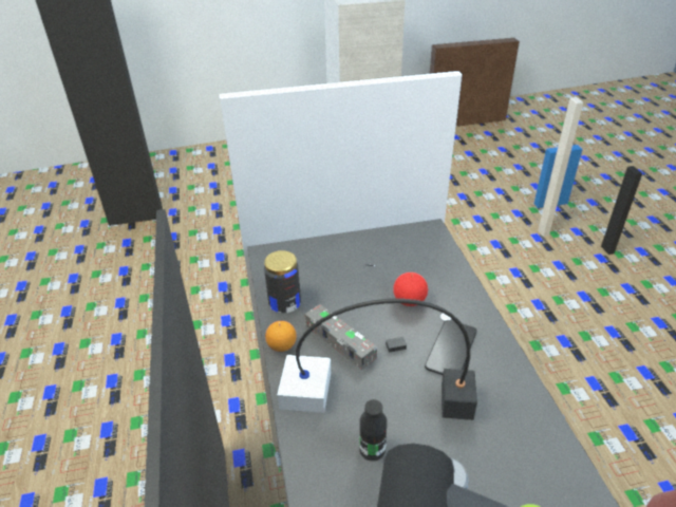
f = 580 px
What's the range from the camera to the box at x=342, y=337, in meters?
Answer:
1.20m
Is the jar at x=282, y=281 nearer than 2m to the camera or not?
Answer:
yes
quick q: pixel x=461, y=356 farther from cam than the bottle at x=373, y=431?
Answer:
yes
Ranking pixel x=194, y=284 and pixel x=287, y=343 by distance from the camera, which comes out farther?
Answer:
pixel x=194, y=284
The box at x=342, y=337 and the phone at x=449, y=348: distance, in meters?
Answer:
0.22m
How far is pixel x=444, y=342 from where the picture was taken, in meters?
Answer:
1.22m
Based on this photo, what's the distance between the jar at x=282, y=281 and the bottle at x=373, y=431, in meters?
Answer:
0.41m
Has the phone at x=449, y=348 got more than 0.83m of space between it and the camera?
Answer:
yes
